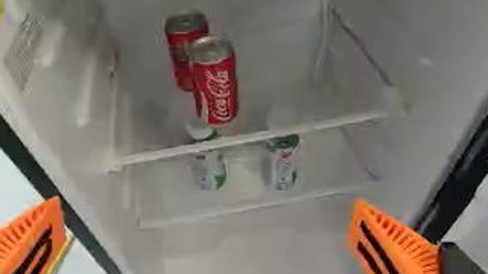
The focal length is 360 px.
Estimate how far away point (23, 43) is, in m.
0.30
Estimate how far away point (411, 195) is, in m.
0.49
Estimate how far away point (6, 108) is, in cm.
27.6
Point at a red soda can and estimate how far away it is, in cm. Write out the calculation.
Position in the image: (213, 55)
Edge pixels: (209, 36), (222, 123)
Span in the image = sqrt((222 - 209)^2 + (123 - 36)^2) = 88 px
True span: about 11.1 cm
Depth = focal length * true span / span in the image = 360 * 11.1 / 88 = 45.4 cm
